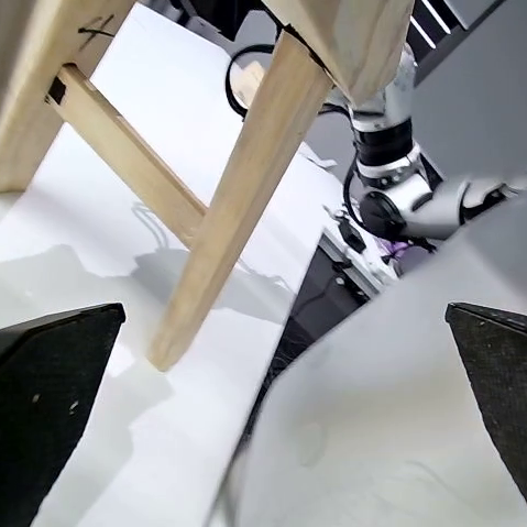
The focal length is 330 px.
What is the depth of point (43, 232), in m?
0.24
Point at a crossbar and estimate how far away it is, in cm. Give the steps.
Position in the image: (130, 160)
Edge pixels: (112, 169), (143, 140)
Apparent size = sqrt((143 - 112)^2 + (169 - 140)^2) = 42 px
Actual size ≈ 2.8 cm
Distance = focal length * actual size / apparent size = 330 * 2.8 / 42 = 22.0 cm
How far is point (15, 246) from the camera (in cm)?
21.9
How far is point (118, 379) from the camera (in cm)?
21.7
